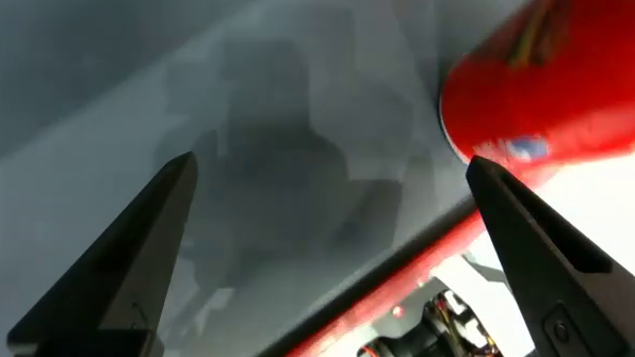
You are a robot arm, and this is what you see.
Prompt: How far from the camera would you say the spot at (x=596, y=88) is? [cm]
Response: Roughly 9.9 cm

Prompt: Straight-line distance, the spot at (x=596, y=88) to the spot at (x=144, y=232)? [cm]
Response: Roughly 12.7 cm

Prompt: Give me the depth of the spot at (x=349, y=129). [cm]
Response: Roughly 17.2 cm

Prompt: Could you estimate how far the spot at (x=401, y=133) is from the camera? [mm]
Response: Roughly 173 mm

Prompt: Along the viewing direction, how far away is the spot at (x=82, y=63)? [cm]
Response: Roughly 17.1 cm

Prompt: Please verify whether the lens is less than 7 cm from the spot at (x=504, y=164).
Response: Nope

